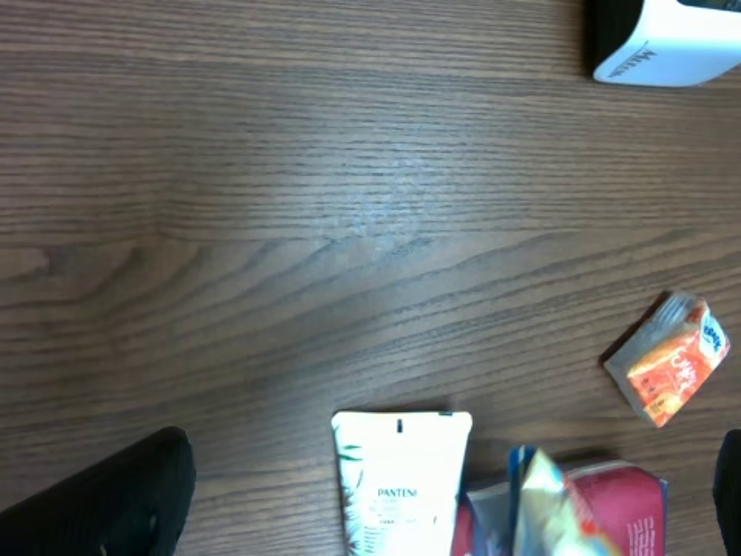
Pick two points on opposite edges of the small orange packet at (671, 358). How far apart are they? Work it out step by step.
Actual span ≈ 5.3 cm
Edge pixels: (636, 323), (699, 385)
Apparent span = √((699 - 636)² + (385 - 323)²) = 88 px
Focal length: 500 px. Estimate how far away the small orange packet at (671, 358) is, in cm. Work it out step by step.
Distance from the camera = focal length · actual span / apparent span = 500 · 5.3 / 88 = 30.1 cm
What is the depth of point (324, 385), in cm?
27.6
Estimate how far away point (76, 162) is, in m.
0.232
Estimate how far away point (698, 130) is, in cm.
33.8
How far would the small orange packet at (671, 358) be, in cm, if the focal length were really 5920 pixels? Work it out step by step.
Distance from the camera = focal length · actual span / apparent span = 5920 · 5.3 / 88 = 356.5 cm
